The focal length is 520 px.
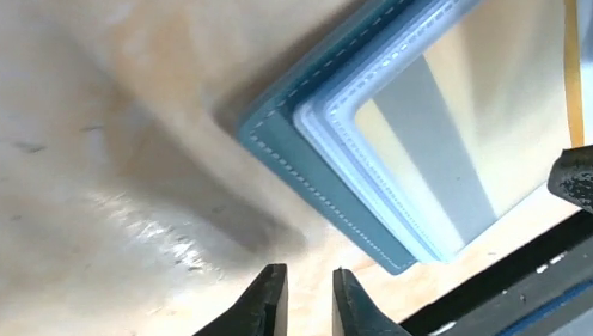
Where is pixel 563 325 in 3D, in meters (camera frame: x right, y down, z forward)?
(0.181, 0.106, 0.336)

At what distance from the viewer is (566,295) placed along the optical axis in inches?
11.70

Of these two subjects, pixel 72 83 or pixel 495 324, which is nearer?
pixel 72 83

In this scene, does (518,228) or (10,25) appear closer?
(10,25)

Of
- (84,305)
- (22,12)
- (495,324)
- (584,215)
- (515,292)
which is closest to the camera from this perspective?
(22,12)

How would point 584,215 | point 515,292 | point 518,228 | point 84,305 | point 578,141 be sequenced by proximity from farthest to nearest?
1. point 515,292
2. point 584,215
3. point 518,228
4. point 578,141
5. point 84,305

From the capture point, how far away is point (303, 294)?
176mm

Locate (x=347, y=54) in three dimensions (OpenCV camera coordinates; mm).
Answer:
(10, -22, 105)

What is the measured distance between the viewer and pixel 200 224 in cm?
12.9

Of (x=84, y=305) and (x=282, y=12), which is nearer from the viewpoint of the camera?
(x=282, y=12)

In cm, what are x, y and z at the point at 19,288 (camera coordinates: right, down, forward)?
(-6.4, 2.8, 11.8)

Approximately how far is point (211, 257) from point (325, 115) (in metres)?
0.058

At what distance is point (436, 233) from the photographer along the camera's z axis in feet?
0.495

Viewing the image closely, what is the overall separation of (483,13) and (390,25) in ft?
0.062

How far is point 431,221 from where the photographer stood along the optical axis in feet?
0.478

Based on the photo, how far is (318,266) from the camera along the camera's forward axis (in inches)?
6.56

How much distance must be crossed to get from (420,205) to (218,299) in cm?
6.7

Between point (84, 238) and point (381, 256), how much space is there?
9.0 cm

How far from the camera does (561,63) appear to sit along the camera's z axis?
0.126 meters

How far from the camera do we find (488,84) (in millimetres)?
119

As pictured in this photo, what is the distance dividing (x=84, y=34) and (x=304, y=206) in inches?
2.90

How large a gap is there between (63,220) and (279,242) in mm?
60

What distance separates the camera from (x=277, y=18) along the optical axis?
0.099 m
